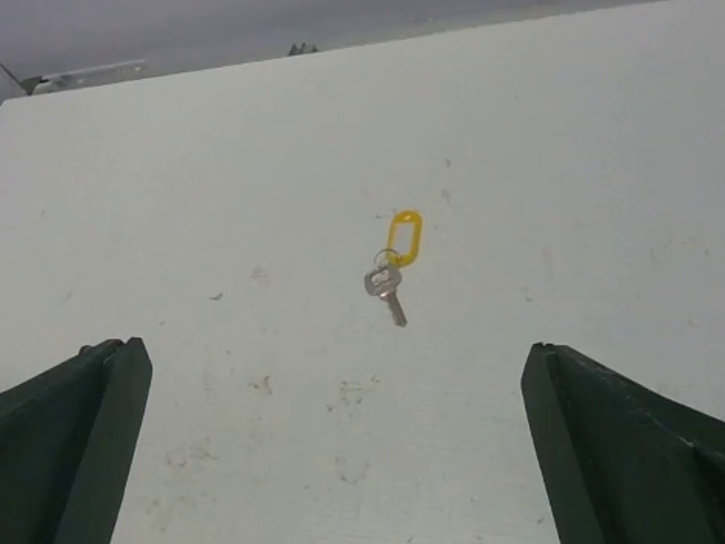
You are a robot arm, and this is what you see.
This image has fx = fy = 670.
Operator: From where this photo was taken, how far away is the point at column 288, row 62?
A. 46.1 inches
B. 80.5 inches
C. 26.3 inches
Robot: C
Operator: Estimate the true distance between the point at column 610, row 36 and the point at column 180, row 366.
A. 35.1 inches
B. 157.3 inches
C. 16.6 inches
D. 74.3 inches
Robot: C
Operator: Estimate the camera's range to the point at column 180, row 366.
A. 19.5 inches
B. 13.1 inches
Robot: A
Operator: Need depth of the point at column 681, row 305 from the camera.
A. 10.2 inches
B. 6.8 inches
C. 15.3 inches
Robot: C
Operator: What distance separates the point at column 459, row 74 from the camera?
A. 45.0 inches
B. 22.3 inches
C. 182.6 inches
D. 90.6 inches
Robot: B
